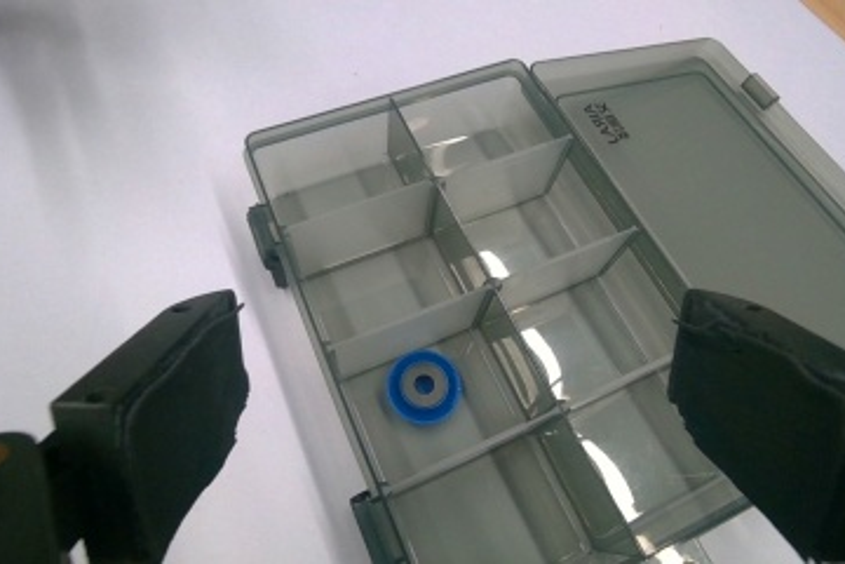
Estimate the small blue round plastic spool at column 423, row 379's real width, not how big it looks in the image. Measure in cm.
2.8
The small blue round plastic spool at column 423, row 379 — depth? Measure in cm.
20.0
